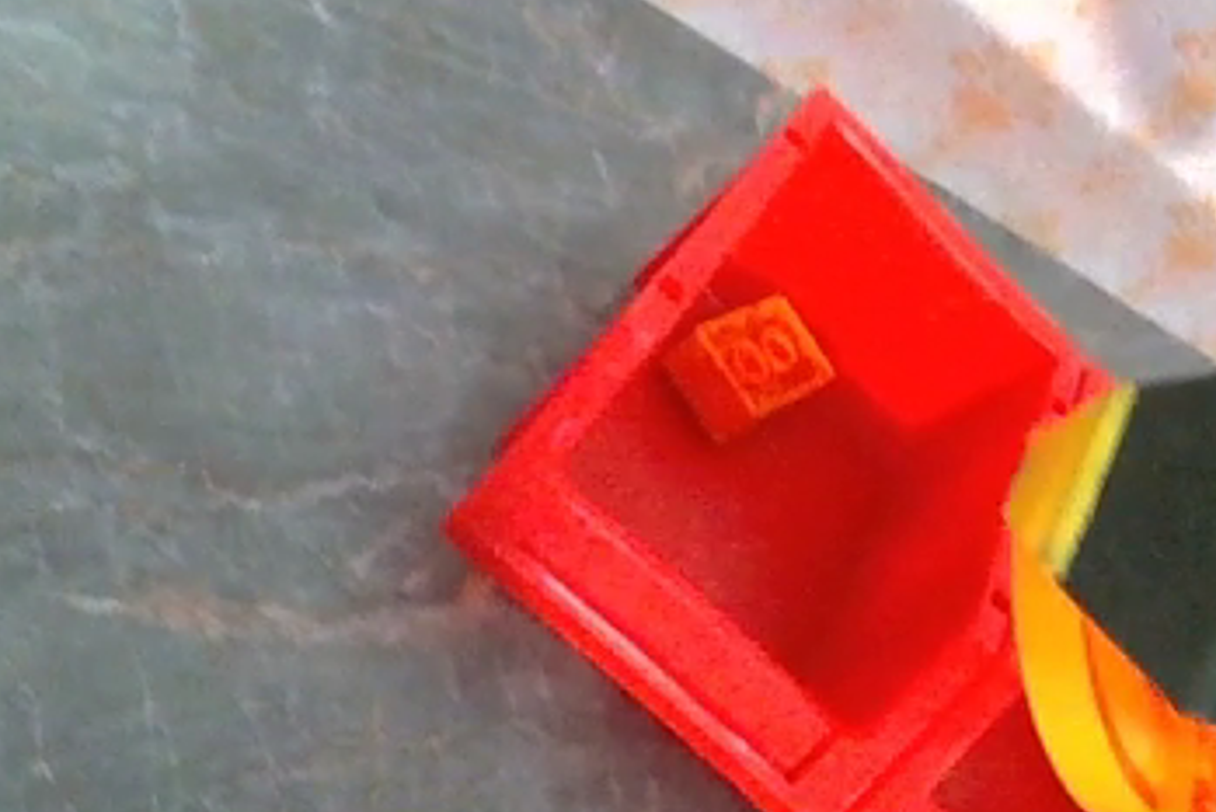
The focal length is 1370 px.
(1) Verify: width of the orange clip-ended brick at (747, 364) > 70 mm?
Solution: No.
